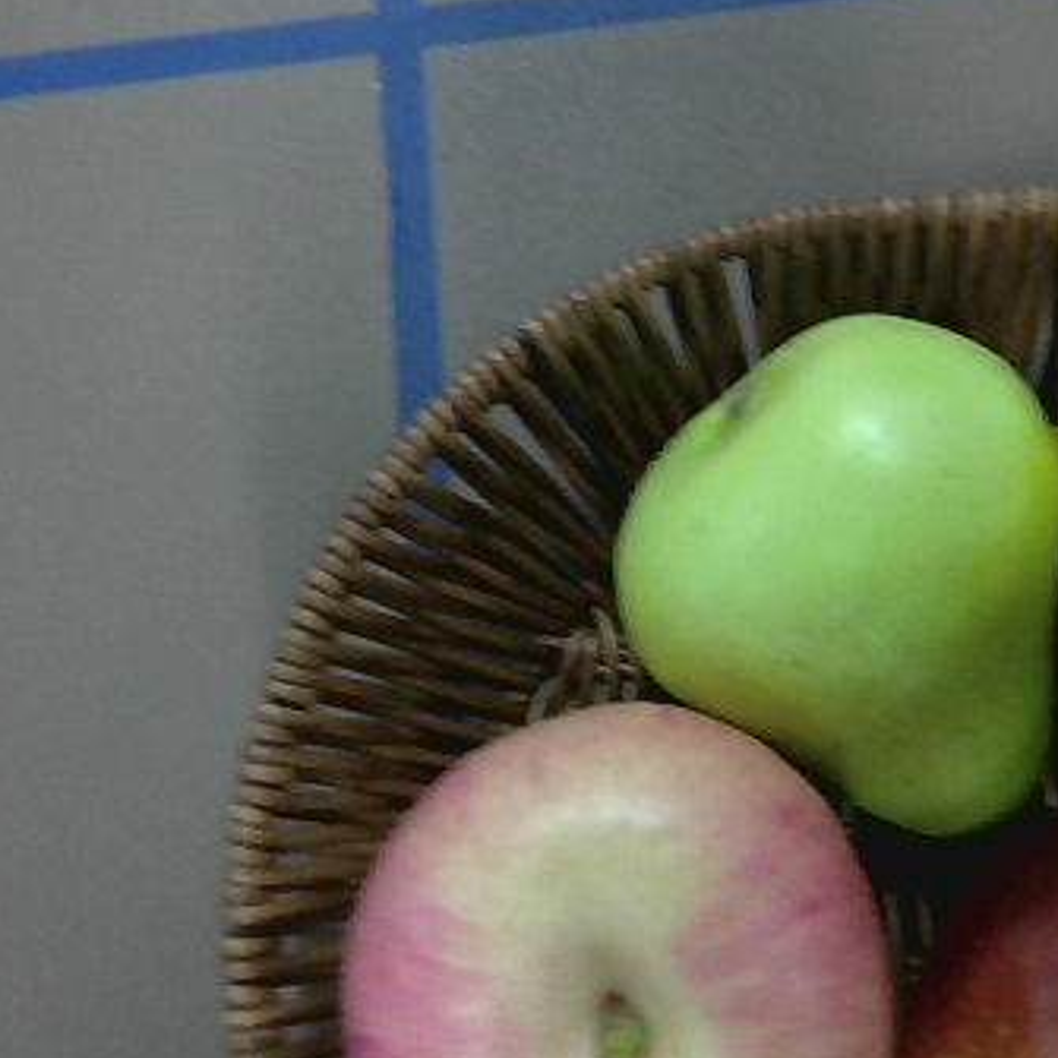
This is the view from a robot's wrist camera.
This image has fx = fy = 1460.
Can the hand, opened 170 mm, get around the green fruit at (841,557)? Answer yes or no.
yes

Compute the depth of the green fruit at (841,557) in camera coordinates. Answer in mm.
216 mm

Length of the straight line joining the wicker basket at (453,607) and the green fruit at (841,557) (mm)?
83 mm

